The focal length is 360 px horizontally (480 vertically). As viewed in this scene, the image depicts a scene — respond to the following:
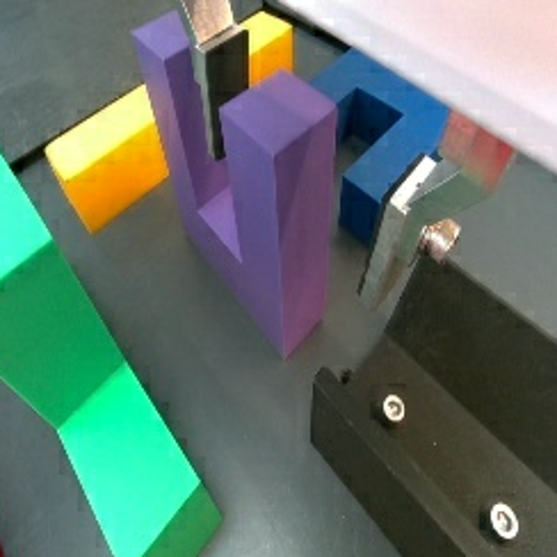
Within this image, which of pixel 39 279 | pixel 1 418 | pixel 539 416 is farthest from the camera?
pixel 1 418

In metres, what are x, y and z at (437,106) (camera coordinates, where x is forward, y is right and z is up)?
(0.241, 0.107, 0.087)

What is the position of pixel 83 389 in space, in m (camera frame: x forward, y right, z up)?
(0.132, -0.073, -0.031)

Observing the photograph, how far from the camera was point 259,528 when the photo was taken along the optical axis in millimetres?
152

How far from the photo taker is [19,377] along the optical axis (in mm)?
110

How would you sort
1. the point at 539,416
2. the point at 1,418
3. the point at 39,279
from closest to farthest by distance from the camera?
the point at 39,279 → the point at 539,416 → the point at 1,418

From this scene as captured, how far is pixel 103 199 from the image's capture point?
0.24 metres

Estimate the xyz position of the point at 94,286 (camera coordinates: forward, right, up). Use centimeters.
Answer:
(22.0, -11.5, -0.4)

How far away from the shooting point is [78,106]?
29.4 centimetres

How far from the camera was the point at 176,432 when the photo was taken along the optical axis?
174 mm

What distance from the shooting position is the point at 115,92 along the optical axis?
1.013 ft

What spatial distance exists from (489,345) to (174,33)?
0.17 metres

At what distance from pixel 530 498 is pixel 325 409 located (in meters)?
0.09

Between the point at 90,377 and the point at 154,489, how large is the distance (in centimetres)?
4.0

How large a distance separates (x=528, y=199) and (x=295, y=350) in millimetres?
176

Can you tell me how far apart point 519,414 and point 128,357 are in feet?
0.63

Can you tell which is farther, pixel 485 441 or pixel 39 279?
pixel 485 441

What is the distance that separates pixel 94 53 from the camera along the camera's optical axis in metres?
0.30

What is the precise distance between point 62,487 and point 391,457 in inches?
5.84

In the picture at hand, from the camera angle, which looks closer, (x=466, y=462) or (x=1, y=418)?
(x=466, y=462)

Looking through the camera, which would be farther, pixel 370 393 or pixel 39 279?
pixel 370 393

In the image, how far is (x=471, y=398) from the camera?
164 millimetres

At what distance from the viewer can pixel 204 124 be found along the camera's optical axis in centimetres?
17.4
